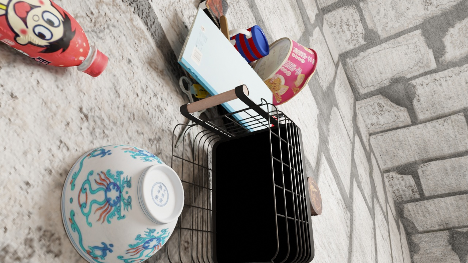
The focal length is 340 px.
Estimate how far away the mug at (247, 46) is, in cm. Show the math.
Opposite edges: (237, 28), (251, 62)
Actual size parallel to the image plane: about 8.6 cm
Apparent size = sqrt((251 - 237)^2 + (62 - 28)^2) = 37 px
Distance = focal length * actual size / apparent size = 340 * 8.6 / 37 = 79.0 cm
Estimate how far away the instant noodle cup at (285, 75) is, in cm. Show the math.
Opposite edges: (315, 51), (273, 103)
Actual size parallel to the image plane: about 16.8 cm
Apparent size = sqrt((315 - 273)^2 + (103 - 51)^2) = 67 px
Distance = focal length * actual size / apparent size = 340 * 16.8 / 67 = 85.3 cm
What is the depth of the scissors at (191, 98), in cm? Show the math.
Opposite edges: (182, 76), (177, 147)
Actual size parallel to the image plane: about 12.4 cm
Apparent size = sqrt((182 - 177)^2 + (147 - 76)^2) = 71 px
Distance = focal length * actual size / apparent size = 340 * 12.4 / 71 = 59.4 cm
